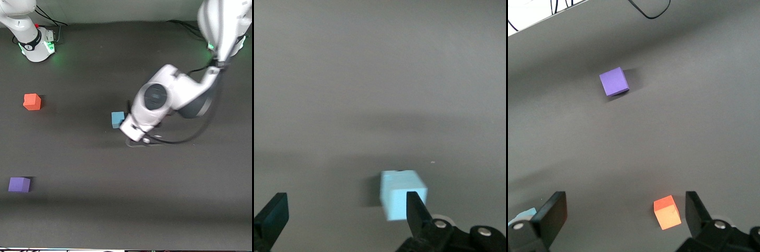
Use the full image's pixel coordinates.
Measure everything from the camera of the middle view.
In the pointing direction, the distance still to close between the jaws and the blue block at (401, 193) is 5.6 inches.
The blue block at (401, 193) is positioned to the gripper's right.
